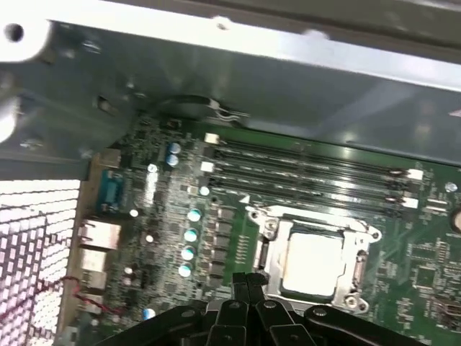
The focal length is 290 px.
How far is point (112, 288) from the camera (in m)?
0.216
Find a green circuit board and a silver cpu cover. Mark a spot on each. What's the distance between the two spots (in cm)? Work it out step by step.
Green circuit board: pixel (252, 169), depth: about 21.6 cm
Silver cpu cover: pixel (312, 252), depth: about 21.0 cm
Difference in the image plane: about 7.6 cm
Depth difference = 21.6 - 21.0 = 0.6 cm
Total distance = sqrt(difference in the image plane^2 + depth difference^2) = sqrt(7.6^2 + 0.6^2) = 7.6 cm
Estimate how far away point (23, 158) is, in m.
0.121
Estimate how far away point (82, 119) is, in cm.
12.3
